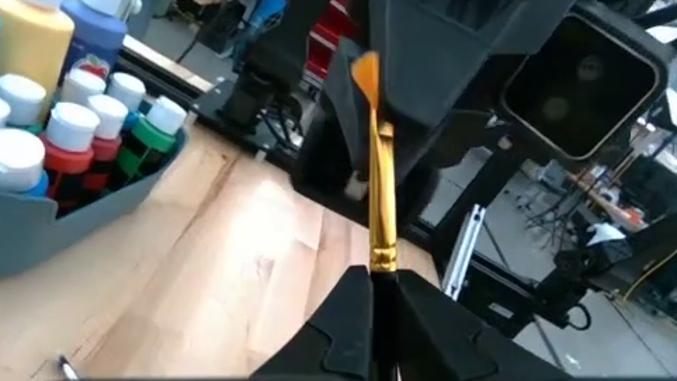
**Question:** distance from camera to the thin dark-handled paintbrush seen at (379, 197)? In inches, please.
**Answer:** approx. 4.0in

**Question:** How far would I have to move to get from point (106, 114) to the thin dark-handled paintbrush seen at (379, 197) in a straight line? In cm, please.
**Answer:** approx. 28.4cm

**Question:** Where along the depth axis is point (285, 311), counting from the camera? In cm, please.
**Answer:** approx. 41.2cm

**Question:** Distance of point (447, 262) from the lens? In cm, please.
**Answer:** approx. 68.4cm

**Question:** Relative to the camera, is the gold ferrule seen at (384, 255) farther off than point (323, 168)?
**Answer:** no

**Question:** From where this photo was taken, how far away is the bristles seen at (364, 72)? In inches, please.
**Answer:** approx. 4.8in

